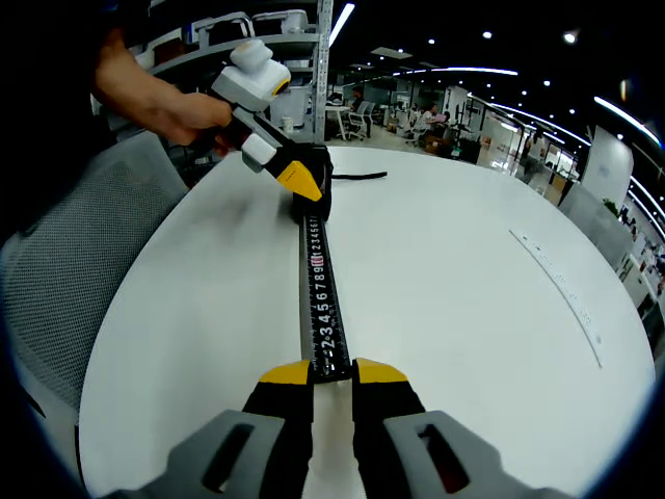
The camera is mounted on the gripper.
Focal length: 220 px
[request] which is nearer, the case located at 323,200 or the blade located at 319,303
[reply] the blade
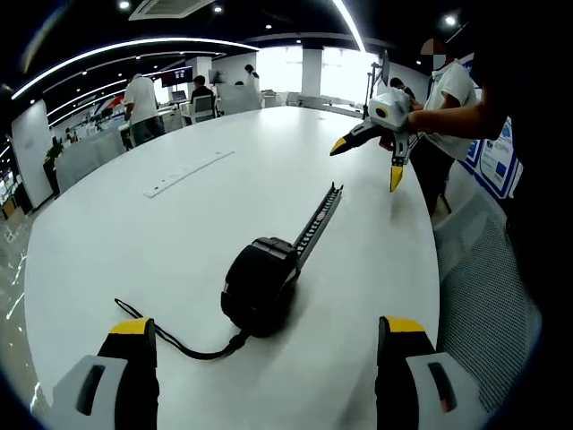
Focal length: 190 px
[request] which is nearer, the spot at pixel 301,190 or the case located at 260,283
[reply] the case located at 260,283
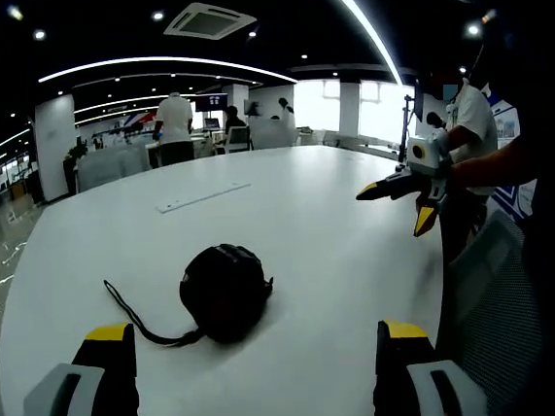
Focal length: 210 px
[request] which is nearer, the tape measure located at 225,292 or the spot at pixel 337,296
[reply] the tape measure located at 225,292
